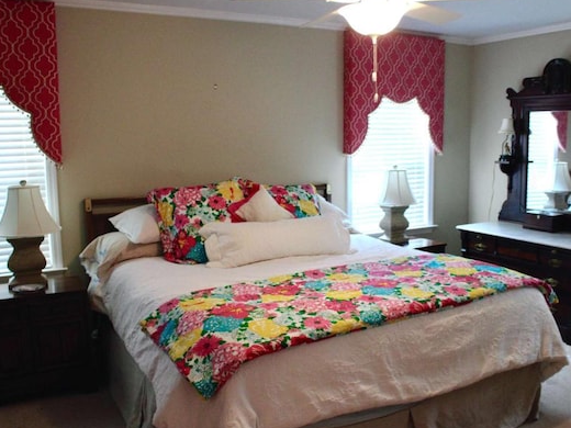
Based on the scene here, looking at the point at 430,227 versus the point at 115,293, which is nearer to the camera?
the point at 115,293

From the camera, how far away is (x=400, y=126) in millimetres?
5034

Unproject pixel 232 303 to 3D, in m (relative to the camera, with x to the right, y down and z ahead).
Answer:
(-0.23, 0.40, 2.59)

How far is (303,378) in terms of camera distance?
2.21 m

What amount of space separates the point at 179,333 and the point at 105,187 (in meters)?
1.85

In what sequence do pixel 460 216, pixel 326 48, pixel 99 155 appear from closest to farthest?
pixel 99 155 → pixel 326 48 → pixel 460 216

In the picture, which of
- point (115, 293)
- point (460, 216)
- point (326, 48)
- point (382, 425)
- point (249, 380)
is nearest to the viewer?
point (249, 380)

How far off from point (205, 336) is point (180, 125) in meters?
2.18

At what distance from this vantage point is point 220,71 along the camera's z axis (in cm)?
418

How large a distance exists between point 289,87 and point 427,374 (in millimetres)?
2623

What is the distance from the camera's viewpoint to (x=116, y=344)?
3.30 m

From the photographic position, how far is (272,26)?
14.2 feet

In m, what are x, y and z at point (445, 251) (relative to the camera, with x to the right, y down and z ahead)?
(1.42, 0.34, 5.14)

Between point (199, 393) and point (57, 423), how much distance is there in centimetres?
143

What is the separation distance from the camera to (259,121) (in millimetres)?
4363

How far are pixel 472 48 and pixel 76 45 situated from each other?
135 inches

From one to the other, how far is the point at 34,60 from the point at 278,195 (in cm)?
171

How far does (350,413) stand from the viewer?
2.35 metres

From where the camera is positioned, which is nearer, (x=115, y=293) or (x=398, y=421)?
(x=398, y=421)

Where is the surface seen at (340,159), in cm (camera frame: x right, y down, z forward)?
(45, -44, 474)

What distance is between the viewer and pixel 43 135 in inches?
143

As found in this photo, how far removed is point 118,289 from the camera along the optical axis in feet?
10.6

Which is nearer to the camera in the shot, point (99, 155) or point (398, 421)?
point (398, 421)
